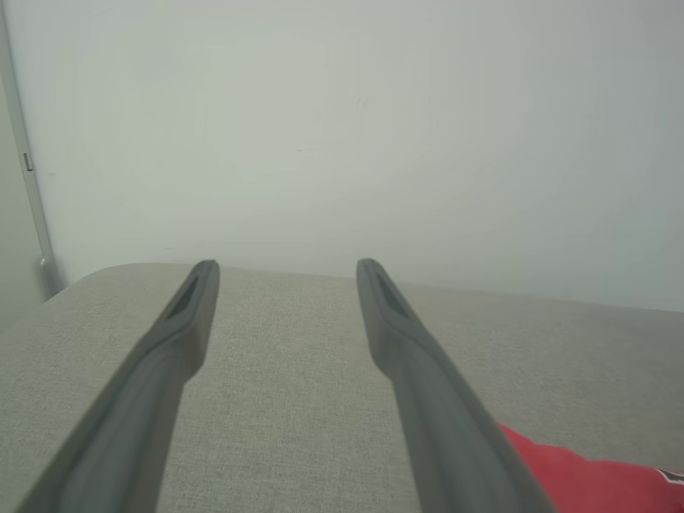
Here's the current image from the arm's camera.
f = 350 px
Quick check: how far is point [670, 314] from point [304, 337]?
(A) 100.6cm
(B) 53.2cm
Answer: (B)
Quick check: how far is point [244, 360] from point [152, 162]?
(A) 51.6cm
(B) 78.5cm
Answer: (A)
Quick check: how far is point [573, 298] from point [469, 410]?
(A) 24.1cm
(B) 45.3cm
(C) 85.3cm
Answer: (C)
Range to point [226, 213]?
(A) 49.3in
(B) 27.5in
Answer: (B)
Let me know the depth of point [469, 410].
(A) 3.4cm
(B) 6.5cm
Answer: (B)
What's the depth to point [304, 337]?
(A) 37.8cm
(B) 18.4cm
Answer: (A)
